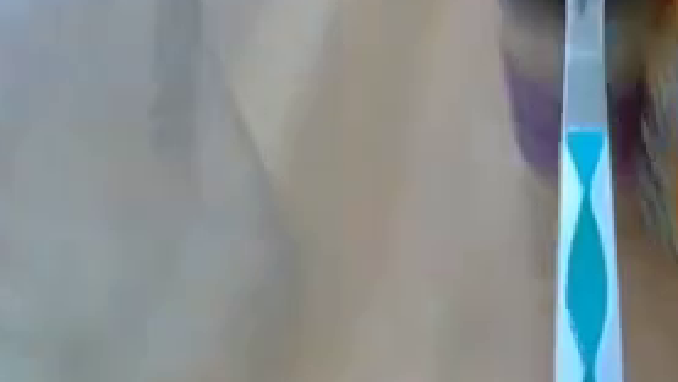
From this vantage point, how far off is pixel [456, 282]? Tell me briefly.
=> 0.263 metres or so.
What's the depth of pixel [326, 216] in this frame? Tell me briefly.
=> I'd say 0.295 metres.
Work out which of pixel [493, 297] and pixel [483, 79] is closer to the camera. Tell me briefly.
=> The nearer one is pixel [493, 297].
